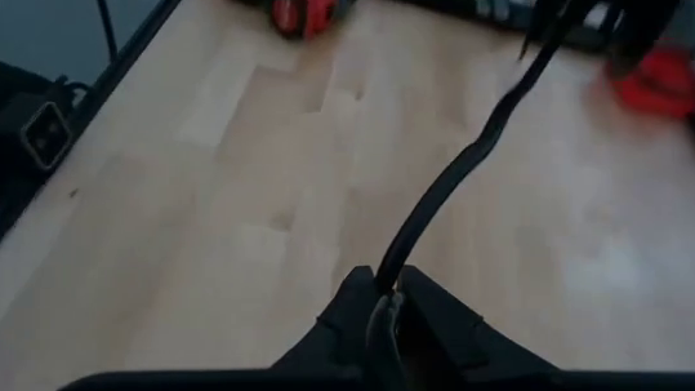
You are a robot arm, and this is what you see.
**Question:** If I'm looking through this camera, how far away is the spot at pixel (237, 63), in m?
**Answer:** Roughly 0.474 m.

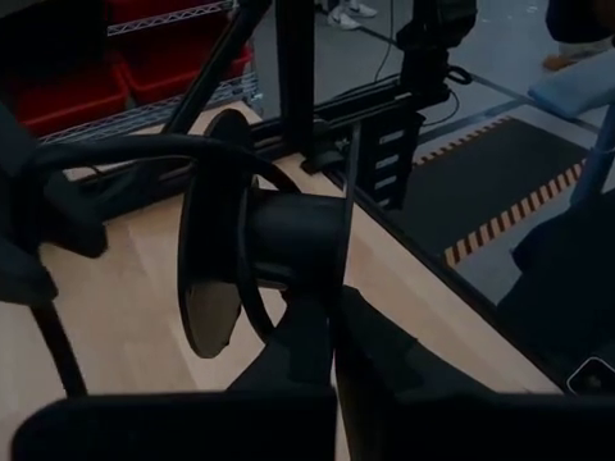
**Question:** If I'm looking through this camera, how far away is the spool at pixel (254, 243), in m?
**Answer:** Roughly 0.115 m.

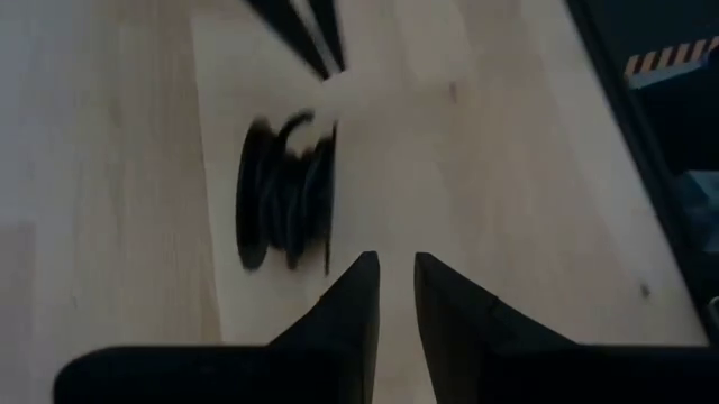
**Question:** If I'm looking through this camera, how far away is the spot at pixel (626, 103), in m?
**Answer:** Roughly 0.219 m.

